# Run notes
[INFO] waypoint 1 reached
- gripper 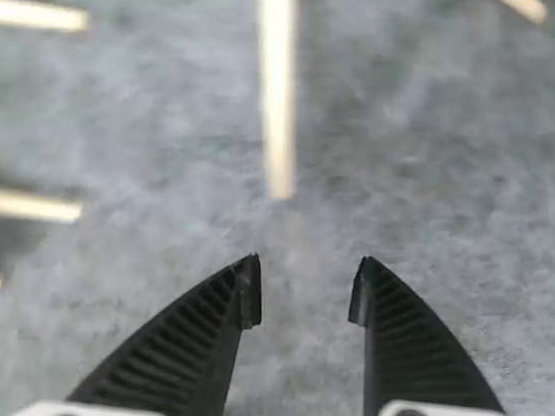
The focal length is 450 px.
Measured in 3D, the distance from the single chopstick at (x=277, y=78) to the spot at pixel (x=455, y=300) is 93 mm.
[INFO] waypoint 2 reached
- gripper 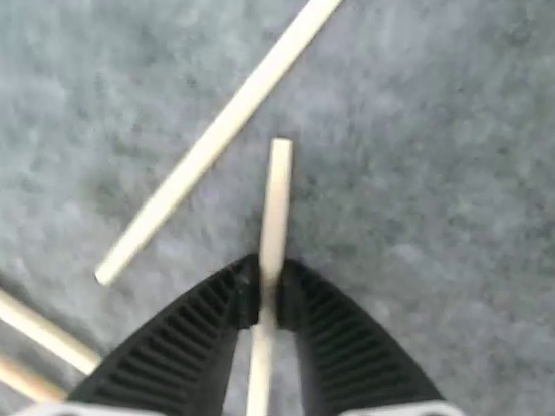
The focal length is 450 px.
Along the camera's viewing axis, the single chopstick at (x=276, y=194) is 113 mm out.
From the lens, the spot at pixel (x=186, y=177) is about 113 mm away.
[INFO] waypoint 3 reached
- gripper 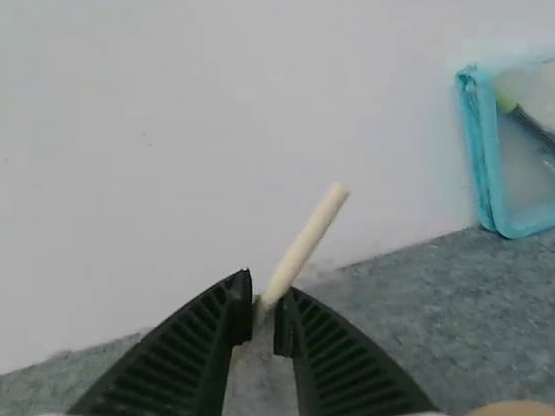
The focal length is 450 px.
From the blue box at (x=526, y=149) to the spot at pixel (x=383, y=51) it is 128 mm.
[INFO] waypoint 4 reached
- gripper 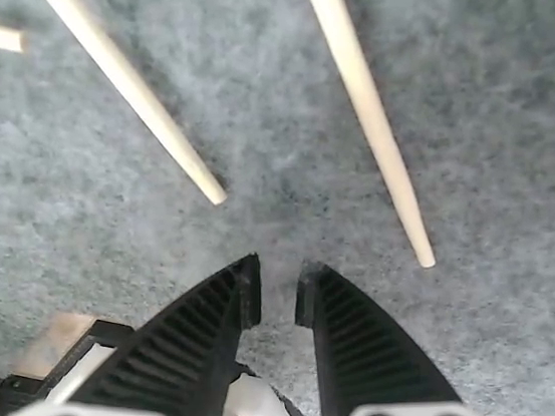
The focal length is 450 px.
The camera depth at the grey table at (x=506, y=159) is 104 mm.
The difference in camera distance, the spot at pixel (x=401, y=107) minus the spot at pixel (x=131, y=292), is -50 mm.
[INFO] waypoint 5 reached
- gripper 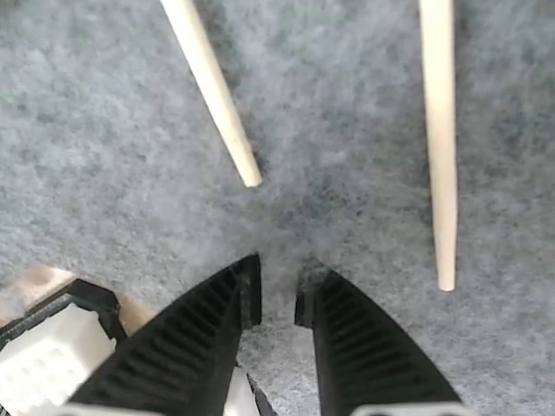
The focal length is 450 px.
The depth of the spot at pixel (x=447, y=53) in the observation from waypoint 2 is 105 mm.
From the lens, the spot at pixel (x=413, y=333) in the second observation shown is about 124 mm away.
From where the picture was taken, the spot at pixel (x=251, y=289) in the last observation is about 121 mm away.
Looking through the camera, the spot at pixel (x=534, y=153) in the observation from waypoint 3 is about 322 mm away.
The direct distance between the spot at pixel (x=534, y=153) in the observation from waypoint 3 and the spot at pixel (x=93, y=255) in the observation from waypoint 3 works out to 319 mm.
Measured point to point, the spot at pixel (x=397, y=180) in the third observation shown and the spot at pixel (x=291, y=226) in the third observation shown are 87 mm apart.
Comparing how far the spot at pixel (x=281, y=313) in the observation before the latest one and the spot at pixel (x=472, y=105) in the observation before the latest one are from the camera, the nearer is the spot at pixel (x=472, y=105) in the observation before the latest one.
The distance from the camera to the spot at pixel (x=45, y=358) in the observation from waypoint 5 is 159 mm.
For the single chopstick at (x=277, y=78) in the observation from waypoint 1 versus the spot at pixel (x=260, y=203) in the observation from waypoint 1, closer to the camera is the single chopstick at (x=277, y=78) in the observation from waypoint 1.
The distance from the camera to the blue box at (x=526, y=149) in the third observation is 320 mm.
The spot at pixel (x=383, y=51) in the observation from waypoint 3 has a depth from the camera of 298 mm.
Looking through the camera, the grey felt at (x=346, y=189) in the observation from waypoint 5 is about 116 mm away.
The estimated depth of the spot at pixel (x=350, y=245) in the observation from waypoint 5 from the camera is 126 mm.
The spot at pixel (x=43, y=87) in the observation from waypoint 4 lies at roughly 111 mm from the camera.
